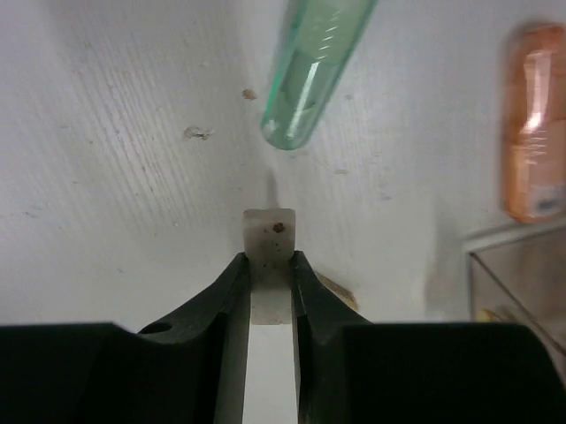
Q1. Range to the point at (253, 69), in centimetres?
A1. 13.6 centimetres

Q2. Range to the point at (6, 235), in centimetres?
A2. 16.4 centimetres

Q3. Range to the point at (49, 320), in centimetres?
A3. 19.0 centimetres

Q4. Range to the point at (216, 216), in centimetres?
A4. 16.6 centimetres

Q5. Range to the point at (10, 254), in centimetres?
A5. 16.9 centimetres

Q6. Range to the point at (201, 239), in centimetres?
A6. 17.1 centimetres

